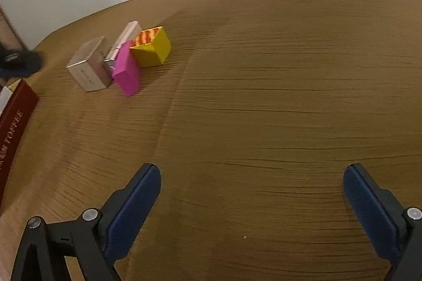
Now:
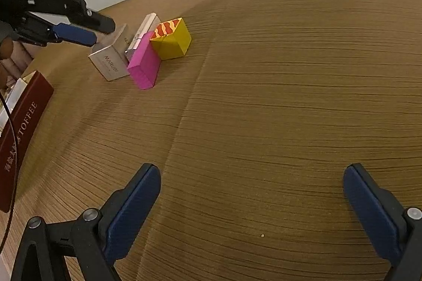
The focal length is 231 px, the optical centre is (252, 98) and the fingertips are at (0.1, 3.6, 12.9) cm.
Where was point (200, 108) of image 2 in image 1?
[181, 115]
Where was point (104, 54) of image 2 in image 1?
[80, 67]
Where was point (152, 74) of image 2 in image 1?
[134, 82]
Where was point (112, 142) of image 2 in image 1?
[96, 149]
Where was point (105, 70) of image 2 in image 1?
[83, 81]
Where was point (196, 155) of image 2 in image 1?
[179, 160]
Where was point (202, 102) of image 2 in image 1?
[184, 108]
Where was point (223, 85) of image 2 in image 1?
[201, 91]
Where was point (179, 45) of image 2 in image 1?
[157, 54]
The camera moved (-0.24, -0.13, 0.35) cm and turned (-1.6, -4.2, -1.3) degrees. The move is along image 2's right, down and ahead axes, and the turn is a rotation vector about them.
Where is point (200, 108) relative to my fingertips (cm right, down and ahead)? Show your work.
Match in image 1: (181, 115)
Lens distortion: small
With the camera's turn undone = (181, 115) rotated by (1.6, 4.2, 1.3) degrees = (199, 107)
Parallax in x = 199 − 200 = -1 px, too small to triangulate
Depth by eye ≈ 18.4 cm
Right of the camera = (x − centre x) × depth ÷ focal length = (200 − 252) × 18.4 ÷ 231 = -4.1 cm
Down from the camera = (y − centre y) × depth ÷ focal length = (108 − 98) × 18.4 ÷ 231 = 0.8 cm
Offset = (right, down, depth) − fingertips = (-4.1, 0.8, 18.4) − (0.1, 3.6, 12.9) = (-4.2, -2.8, 5.5) cm
Between the fingers? no
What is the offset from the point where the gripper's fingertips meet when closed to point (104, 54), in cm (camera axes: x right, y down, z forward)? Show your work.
Match in image 1: (80, 67)
Lens distortion: too large to triangulate
Depth by eye ≈ 21.4 cm
Right of the camera ≈ -16.4 cm
Down from the camera ≈ -4.9 cm
Offset = (right, down, depth) − fingertips = (-16.4, -4.9, 21.4) − (0.1, 3.6, 12.9) = (-16.5, -8.5, 8.5) cm
Between the fingers? no
